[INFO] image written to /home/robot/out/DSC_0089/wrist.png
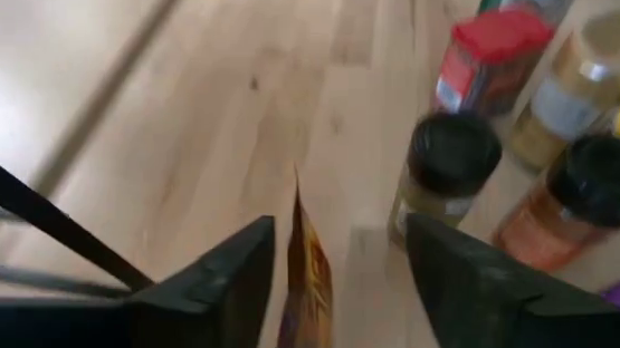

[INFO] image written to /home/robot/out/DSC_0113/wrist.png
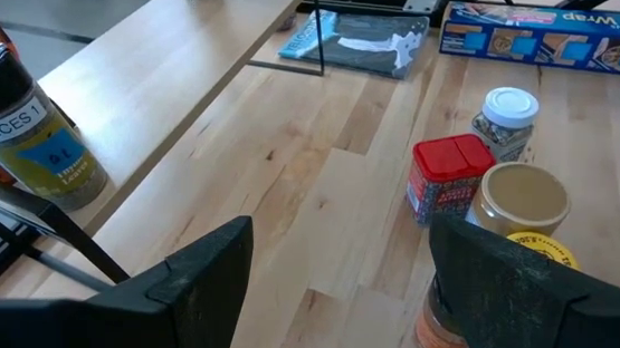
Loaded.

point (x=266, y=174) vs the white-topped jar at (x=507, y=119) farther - point (x=266, y=174)
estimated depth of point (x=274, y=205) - 16.3 inches
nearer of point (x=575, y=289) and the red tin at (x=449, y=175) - point (x=575, y=289)
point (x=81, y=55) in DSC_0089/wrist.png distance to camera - 16.5 inches
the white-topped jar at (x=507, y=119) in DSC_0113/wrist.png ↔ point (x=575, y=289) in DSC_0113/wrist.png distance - 12.0 inches
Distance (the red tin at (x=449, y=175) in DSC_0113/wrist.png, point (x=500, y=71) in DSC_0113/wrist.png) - 12.1 inches
